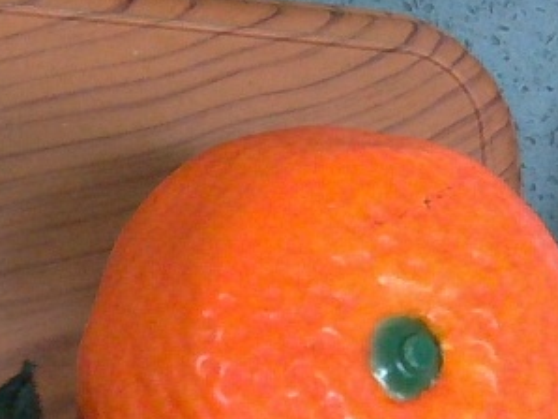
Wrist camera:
The spot at pixel (75,332) vs the orange at (337,380): is the first one farther from the camera? Answer yes or no.

Yes.

Would you say the spot at pixel (94,156) sits under 200 mm away from the camera? Answer yes or no.

Yes.

camera to the spot at pixel (470,275) distance pls
(in mm) A rough figure will do. Leave out the unit.

84

If I'm looking through this camera, how far away is the spot at pixel (58,62) (mm)? A rough figure will do. Leave out the unit.

153

Which is the more distant of the spot at pixel (276,154) and the spot at pixel (83,150)?

spot at pixel (83,150)

Please give distance of the spot at pixel (154,272) from the orange at (337,380). (in mm) A rough figure will do. Leave out the unit.

25

